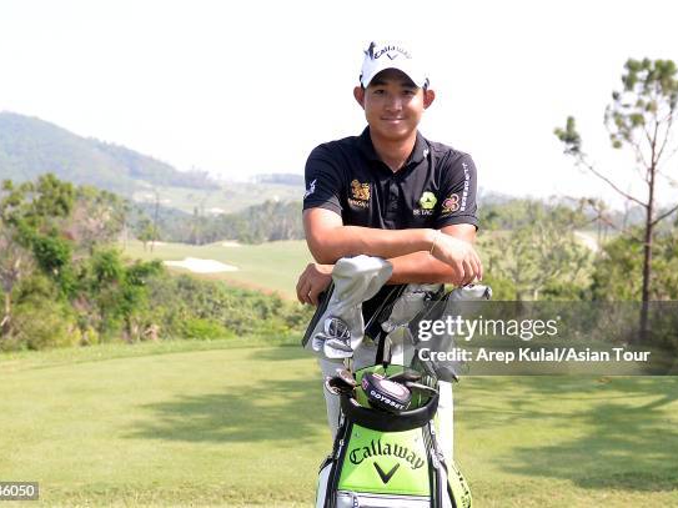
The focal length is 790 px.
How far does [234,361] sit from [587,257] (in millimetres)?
37562

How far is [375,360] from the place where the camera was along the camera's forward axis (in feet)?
7.47

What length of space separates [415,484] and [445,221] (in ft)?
3.13

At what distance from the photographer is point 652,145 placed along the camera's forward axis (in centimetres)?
1815

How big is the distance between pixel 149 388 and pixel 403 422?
692 centimetres

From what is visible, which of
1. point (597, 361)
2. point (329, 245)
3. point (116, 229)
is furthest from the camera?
point (116, 229)

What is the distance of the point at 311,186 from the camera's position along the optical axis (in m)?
2.53

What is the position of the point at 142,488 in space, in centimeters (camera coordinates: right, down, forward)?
(-125, 149, 502)

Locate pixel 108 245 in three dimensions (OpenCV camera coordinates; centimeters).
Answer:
(-1226, -46, 4190)

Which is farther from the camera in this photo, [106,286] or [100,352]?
[106,286]

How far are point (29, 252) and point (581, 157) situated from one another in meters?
22.1

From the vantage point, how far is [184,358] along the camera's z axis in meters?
10.7

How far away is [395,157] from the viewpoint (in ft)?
8.47

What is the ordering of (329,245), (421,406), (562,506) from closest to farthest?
(421,406)
(329,245)
(562,506)

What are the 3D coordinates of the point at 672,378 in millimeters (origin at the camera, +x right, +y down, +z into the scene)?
(3755, 1406, 8927)

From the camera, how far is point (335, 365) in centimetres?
235

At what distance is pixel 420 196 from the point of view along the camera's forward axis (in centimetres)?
259

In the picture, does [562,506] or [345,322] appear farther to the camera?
[562,506]

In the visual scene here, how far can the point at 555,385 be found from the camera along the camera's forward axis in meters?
8.69

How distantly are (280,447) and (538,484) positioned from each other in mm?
1940

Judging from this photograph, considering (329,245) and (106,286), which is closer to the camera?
(329,245)

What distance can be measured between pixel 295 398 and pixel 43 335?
20079mm

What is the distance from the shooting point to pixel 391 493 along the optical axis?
1861 millimetres
